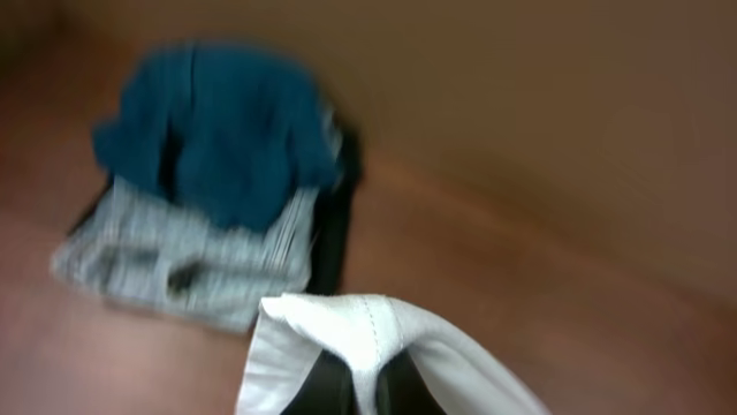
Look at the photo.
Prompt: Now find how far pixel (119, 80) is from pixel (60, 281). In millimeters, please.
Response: 283 mm

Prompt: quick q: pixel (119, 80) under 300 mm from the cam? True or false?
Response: false

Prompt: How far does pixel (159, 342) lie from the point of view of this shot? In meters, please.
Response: 0.372 m

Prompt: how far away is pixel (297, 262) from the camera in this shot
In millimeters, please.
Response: 367 mm

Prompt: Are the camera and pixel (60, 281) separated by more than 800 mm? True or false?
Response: false

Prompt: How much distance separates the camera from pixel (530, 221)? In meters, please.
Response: 0.552 m

